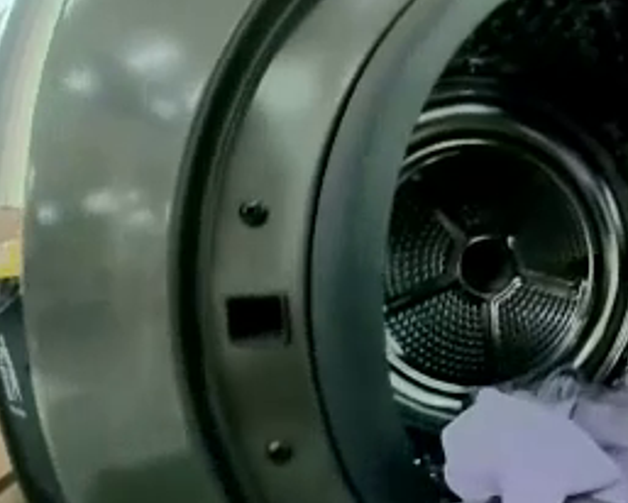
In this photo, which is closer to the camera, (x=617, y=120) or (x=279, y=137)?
(x=279, y=137)

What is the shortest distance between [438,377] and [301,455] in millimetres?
511

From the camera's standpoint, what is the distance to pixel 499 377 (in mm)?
545

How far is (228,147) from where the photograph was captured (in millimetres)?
128

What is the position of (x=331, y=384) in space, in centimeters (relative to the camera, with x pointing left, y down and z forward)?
(-0.4, 4.3, 12.1)

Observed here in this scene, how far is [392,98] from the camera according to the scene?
0.126m

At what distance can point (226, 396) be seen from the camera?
0.126 metres

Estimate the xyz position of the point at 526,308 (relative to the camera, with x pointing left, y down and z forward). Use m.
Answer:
(-0.345, 0.092, 0.543)

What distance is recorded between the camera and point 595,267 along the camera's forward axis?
51.9 cm

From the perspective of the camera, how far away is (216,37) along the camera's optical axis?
0.392ft

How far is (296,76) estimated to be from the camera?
130 millimetres

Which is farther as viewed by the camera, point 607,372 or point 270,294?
point 607,372

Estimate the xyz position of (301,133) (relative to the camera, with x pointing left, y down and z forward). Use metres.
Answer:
(0.005, -0.038, 0.129)

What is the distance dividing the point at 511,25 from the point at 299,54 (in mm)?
439

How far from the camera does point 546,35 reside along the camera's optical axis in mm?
399

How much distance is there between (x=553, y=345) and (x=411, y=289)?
0.272 meters

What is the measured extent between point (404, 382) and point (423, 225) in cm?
26.1

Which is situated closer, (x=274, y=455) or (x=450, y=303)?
(x=274, y=455)

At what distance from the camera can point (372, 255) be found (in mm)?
124

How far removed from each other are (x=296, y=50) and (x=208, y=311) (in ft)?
0.291

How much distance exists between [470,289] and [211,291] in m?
0.521
